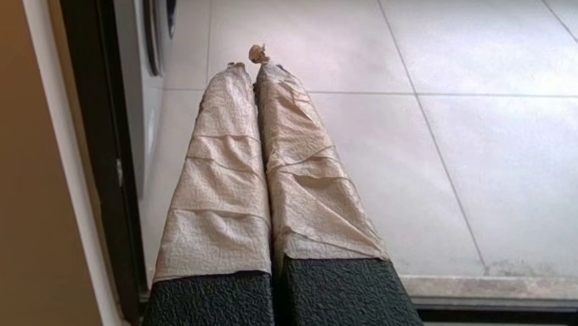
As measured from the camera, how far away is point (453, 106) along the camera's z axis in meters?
1.676

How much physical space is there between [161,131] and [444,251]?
761 mm

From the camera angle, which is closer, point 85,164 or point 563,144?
point 85,164

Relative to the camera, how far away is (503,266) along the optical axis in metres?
1.271

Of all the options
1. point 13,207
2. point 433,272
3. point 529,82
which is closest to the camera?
point 13,207

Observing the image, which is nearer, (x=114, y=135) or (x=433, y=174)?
(x=114, y=135)

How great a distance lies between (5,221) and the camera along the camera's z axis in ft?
2.118

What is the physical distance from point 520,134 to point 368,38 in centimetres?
57.6

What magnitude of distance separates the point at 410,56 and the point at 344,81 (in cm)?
26.7

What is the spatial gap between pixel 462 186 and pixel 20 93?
1.163 m

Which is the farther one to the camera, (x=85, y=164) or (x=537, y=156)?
(x=537, y=156)

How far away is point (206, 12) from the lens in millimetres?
1980

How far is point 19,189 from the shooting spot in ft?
1.980

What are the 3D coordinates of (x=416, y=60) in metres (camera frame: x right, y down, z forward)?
(0.402, -0.330, 1.830)

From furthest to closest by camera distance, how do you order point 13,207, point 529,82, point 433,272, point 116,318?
point 529,82
point 433,272
point 116,318
point 13,207

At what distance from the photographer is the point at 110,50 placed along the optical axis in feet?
1.946

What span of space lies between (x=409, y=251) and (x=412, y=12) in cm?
108.7

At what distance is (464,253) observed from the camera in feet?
4.228

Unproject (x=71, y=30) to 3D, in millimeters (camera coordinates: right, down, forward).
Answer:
(-231, -141, 555)

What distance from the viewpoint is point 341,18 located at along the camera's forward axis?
1.994m

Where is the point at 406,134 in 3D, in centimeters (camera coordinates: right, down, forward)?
(31.3, -8.2, 157.0)

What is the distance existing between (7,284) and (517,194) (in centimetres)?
117.1

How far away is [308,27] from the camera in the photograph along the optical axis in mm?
1935
